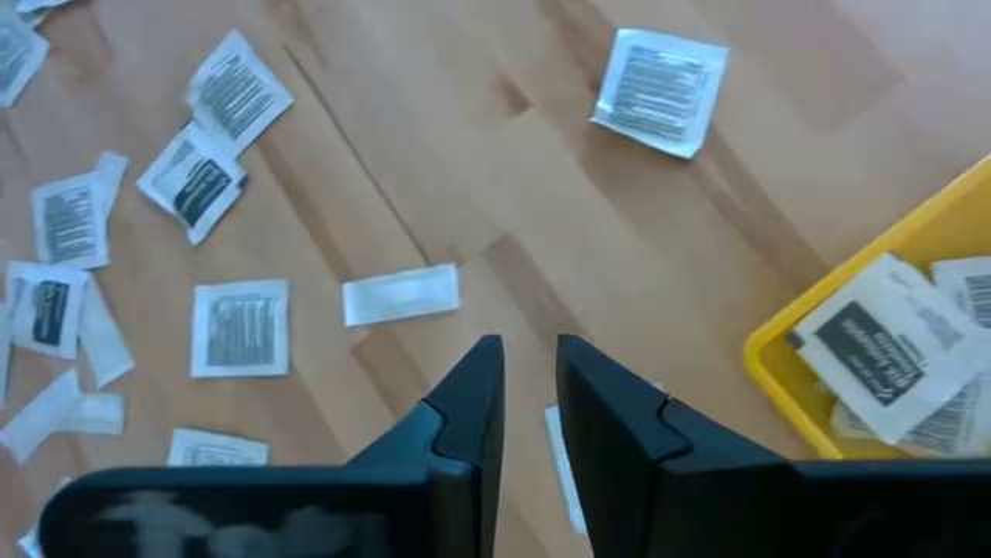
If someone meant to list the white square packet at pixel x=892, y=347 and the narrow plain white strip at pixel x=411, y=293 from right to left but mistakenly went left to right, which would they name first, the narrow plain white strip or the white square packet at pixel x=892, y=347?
the narrow plain white strip
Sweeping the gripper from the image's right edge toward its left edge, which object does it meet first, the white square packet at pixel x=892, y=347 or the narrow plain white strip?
the white square packet
